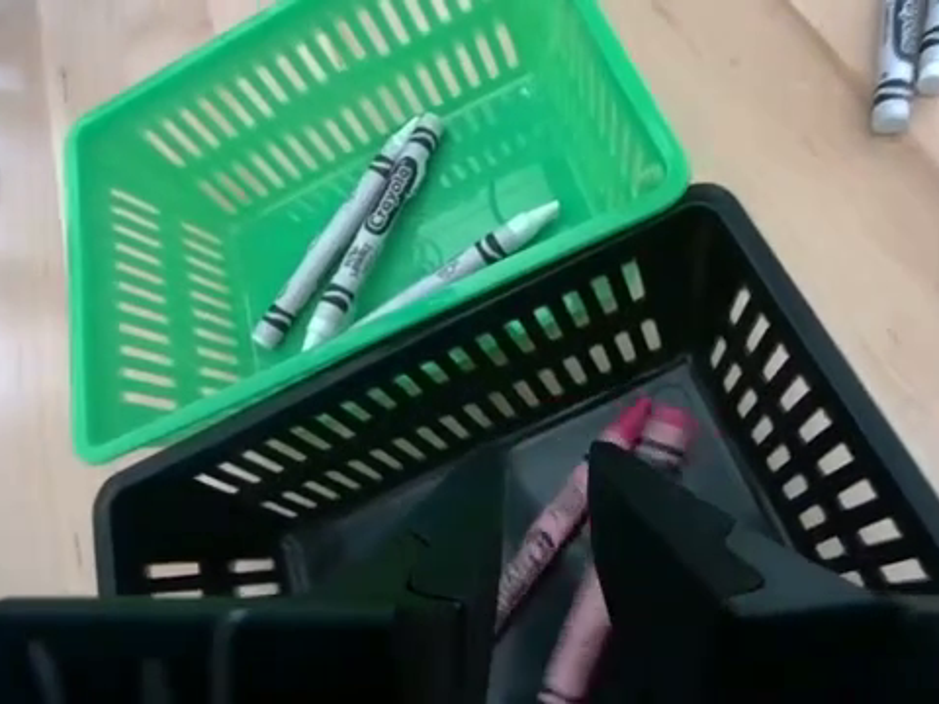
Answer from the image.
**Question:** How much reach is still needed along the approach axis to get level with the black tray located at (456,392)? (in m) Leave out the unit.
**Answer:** 0.043

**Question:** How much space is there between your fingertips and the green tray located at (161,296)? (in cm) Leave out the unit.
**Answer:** 14.1

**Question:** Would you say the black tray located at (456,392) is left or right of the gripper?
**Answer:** left

